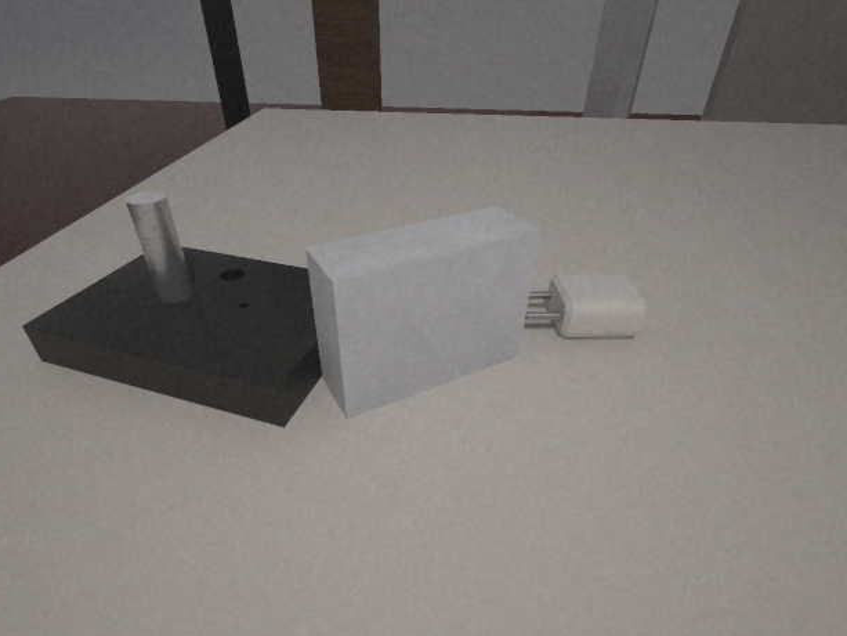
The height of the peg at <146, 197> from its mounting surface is 1.9 inches.
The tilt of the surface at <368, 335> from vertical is 0 deg.
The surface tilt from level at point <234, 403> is 90 deg.
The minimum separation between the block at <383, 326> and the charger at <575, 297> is 0.5 inches.
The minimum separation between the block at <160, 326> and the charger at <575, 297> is 3.1 inches.
